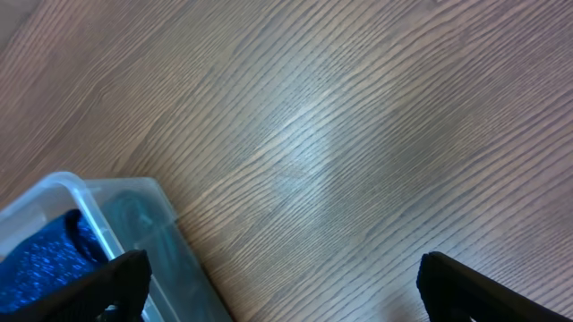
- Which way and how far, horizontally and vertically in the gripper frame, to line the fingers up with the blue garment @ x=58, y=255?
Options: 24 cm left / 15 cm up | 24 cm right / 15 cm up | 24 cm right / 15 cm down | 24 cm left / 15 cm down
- 24 cm left / 15 cm down
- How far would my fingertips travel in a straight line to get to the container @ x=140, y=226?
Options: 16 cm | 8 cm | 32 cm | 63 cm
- 32 cm
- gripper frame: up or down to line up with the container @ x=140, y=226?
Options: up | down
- down
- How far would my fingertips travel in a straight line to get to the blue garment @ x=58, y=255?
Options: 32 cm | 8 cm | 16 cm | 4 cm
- 32 cm
